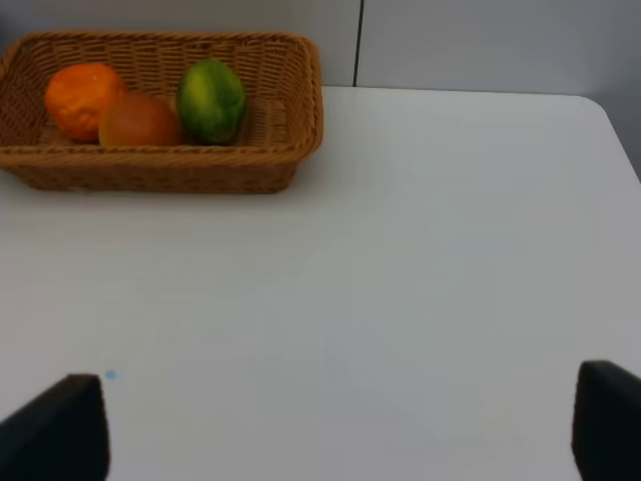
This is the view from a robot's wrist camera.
Is the light basket near [300, 120] less than 400 mm away from where the picture was taken? (yes/no) No
distance from camera to the spot at pixel [614, 16]? 589 mm.
Which sits closer to the camera, the spot at pixel [506, 92] or the spot at pixel [335, 441], in this frame? The spot at pixel [335, 441] is the nearer one.
Can you tell how far the spot at pixel [54, 433] is from the camera? It's roughly 95 mm from the lens.
Which one is more in the foreground, the spot at pixel [179, 434] or the spot at pixel [575, 66]? Looks like the spot at pixel [179, 434].
how far between the spot at pixel [350, 346] and the light basket near [300, 120] About 220 mm apart.
In the actual world, the spot at pixel [575, 66] is how far from the spot at pixel [179, 434]? Straight line: 523 mm.
